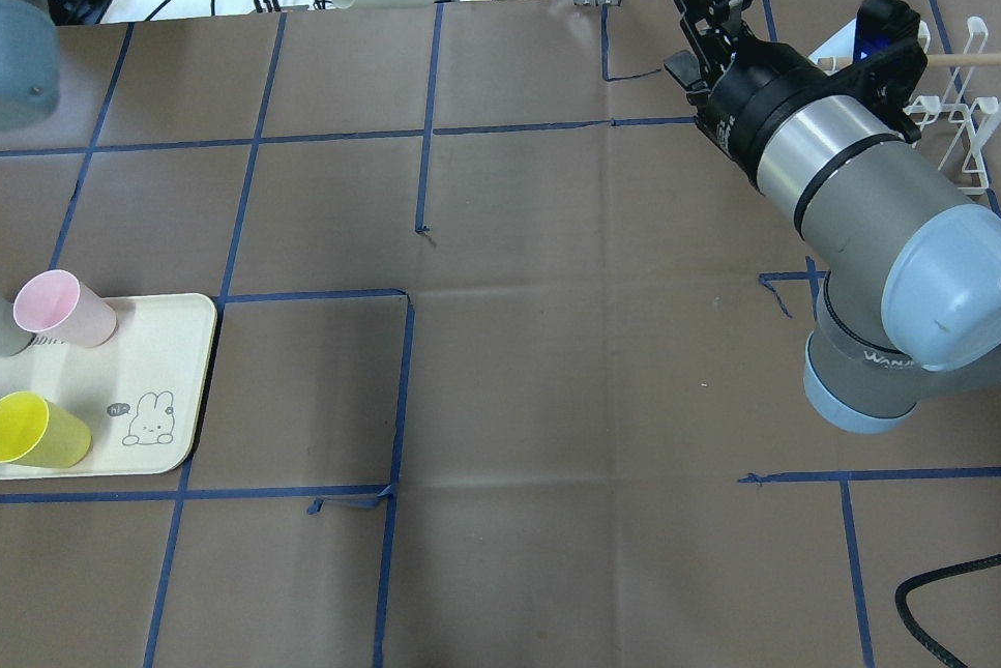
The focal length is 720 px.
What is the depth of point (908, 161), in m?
0.376
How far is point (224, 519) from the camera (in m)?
0.797
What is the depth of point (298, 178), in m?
0.979
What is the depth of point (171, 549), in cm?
78.3
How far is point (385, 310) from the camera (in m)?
0.890
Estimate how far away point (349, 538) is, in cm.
77.6
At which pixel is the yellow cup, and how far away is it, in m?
(28, 429), 0.812 m
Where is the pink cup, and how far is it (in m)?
(54, 306), 0.861 m
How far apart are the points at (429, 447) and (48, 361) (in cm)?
49.2
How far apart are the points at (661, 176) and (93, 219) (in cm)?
75.8
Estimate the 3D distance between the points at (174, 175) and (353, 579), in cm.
60.6
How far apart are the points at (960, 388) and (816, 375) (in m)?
0.086
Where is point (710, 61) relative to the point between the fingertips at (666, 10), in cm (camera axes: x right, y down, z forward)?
2.2, 5.9, -6.7
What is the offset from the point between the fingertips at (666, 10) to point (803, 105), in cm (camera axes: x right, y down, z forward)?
6.6, 10.2, -12.3
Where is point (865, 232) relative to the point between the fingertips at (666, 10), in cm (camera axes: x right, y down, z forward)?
8.4, 17.9, -16.9
